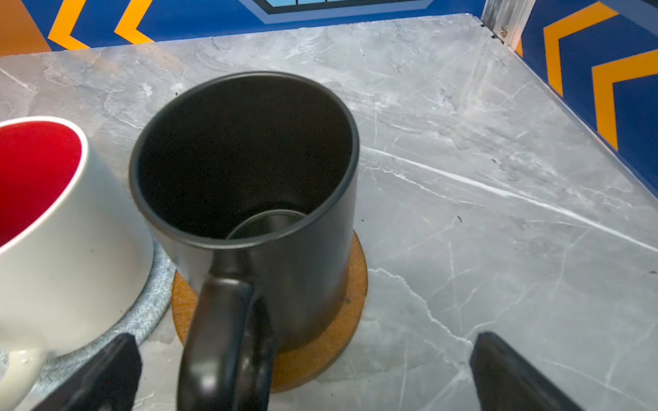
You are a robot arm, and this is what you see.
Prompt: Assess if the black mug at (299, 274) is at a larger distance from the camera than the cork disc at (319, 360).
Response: No

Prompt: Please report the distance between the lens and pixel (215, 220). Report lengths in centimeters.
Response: 18 centimeters

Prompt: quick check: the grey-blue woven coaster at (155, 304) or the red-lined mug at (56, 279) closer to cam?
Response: The red-lined mug

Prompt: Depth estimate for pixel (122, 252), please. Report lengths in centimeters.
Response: 16 centimeters

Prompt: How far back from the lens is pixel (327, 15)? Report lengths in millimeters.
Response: 406 millimeters

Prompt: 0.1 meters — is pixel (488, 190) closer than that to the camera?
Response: No

